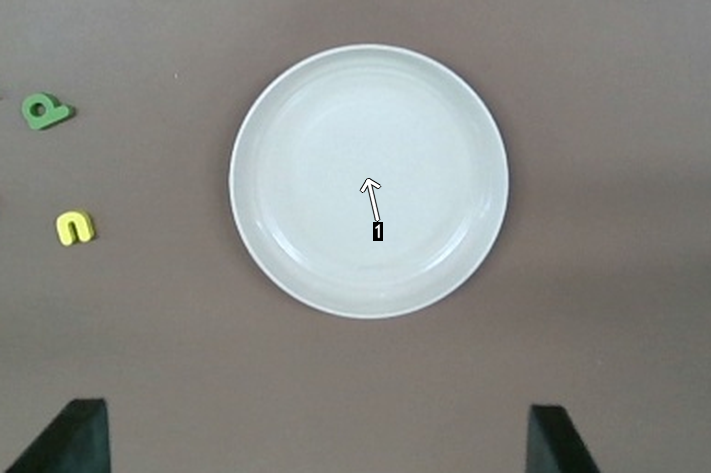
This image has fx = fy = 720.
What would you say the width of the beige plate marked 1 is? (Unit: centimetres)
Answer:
20.0 centimeters.
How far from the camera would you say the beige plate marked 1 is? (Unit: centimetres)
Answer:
52.7 centimeters.
